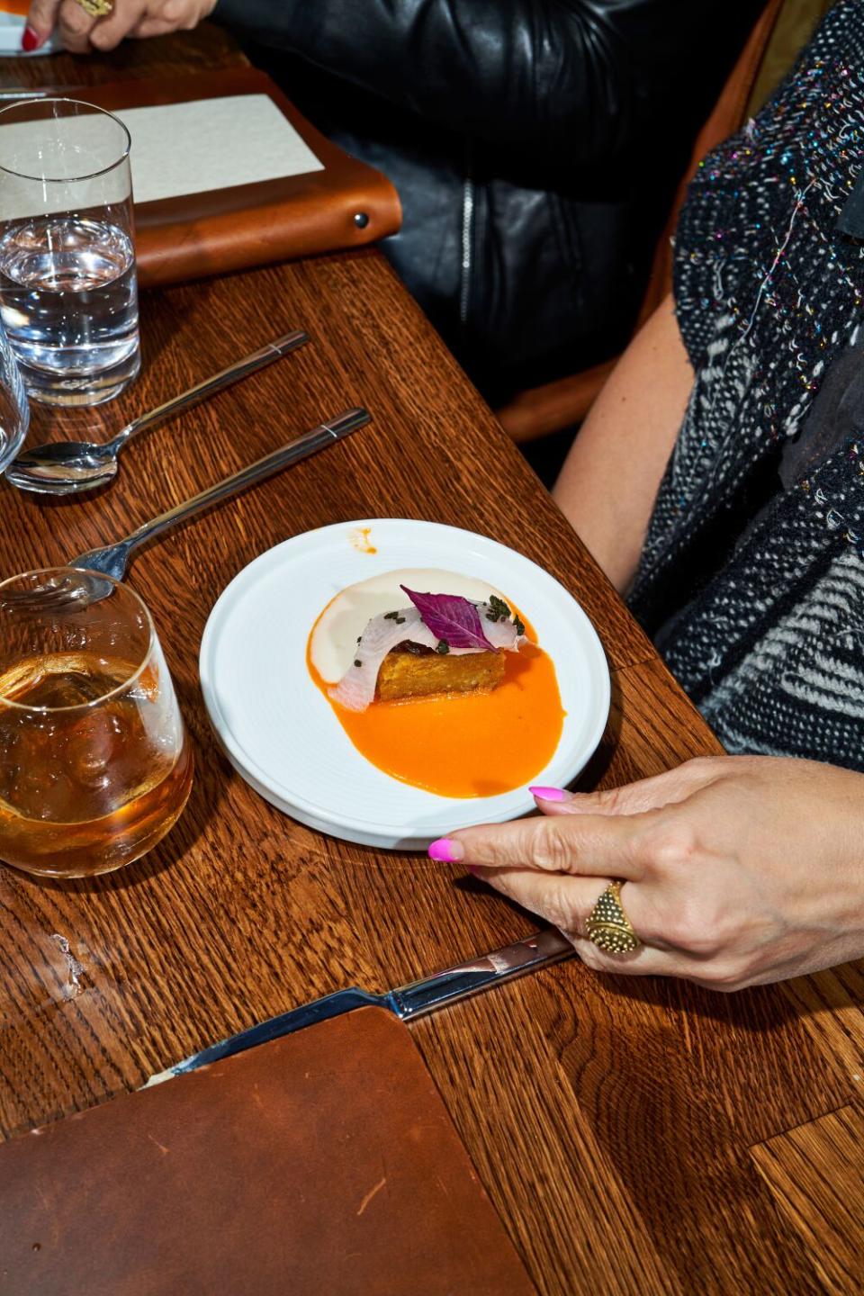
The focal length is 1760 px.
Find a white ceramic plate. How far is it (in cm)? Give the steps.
Pixel: (306, 721)
Edge pixels: (201, 686), (605, 670)
Apparent span = √((605 − 201)² + (686 − 670)²) = 404 px
True span ≈ 17.7 cm
Depth = focal length × true span / apparent span = 1760 × 17.7 / 404 = 77.1 cm
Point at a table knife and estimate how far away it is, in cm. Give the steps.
Pixel: (395, 998)
Edge pixels: (150, 1075), (571, 944)
Apparent span = √((571 − 150)² + (1075 − 944)²) = 441 px
True span ≈ 17.3 cm
Depth = focal length × true span / apparent span = 1760 × 17.3 / 441 = 69.0 cm
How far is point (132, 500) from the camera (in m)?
0.848
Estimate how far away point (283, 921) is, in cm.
71.2
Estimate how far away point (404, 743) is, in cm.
75.5
